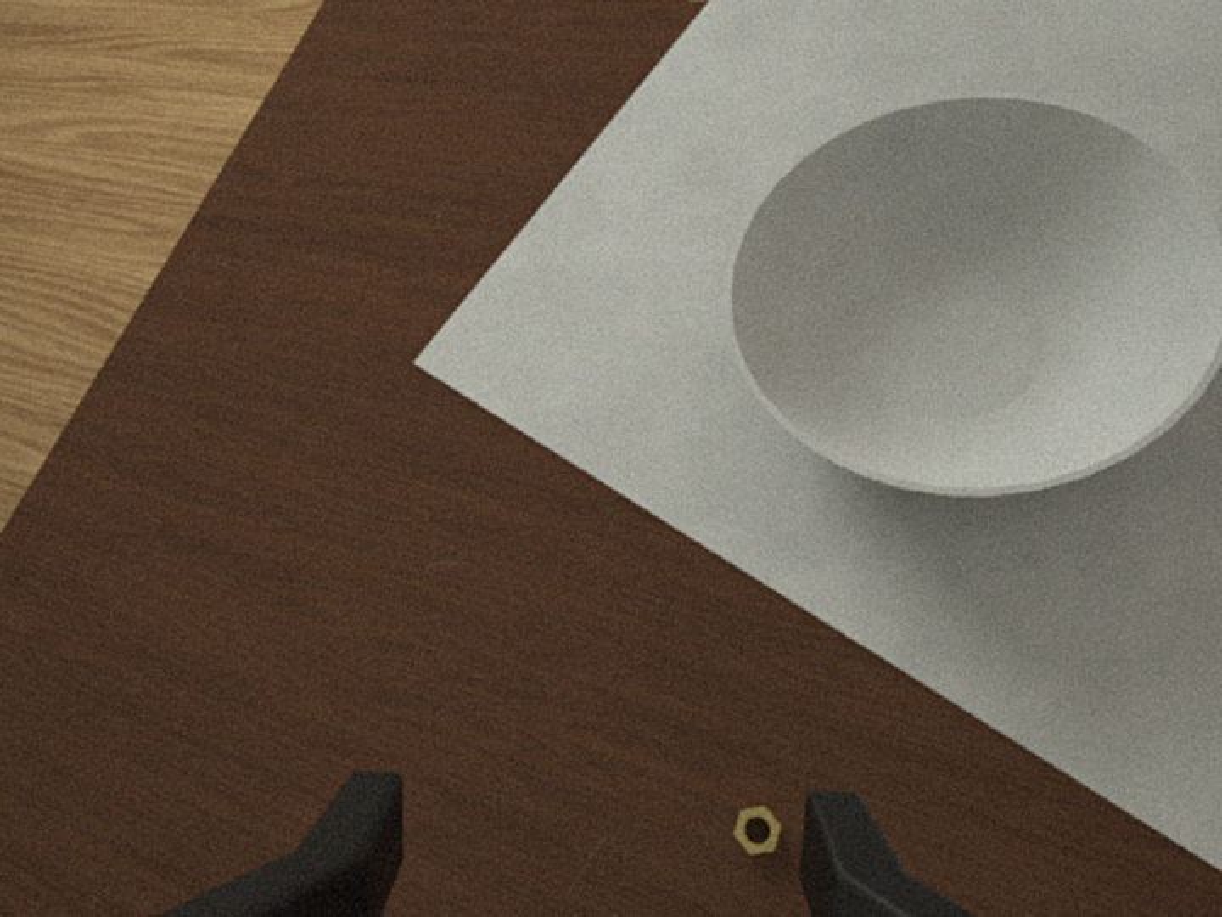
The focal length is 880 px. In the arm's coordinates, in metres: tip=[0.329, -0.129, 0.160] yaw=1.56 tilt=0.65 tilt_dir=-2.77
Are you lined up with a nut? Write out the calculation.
Nut: at (744, 836)
Going straight down, the gripper lands at: (745, 845)
Offset right in the image ≈ 0.000 m
Offset up in the image ≈ 0.003 m
Image right, in the arm's axes = (cos(yaw), sin(yaw)) = (cos(1.56), sin(1.56)) = (0.011, 1.000)
Image up, in the arm's axes = (-sin(yaw), cos(yaw)) = (-1.000, 0.011)
Move = offset right · image right + offset up · image up = 0.000 · (0.011, 1.000) + 0.003 · (-1.000, 0.011) = (-0.003, 0.000) m
New position = tip + move = (0.329, -0.129) + (-0.003, 0.000) = (0.326, -0.129) m
Length of the move = √((-0.003)² + 0.000²) = 0.003 m
Lined up (within 0.02 m)? 0.003 < 0.02, so yes
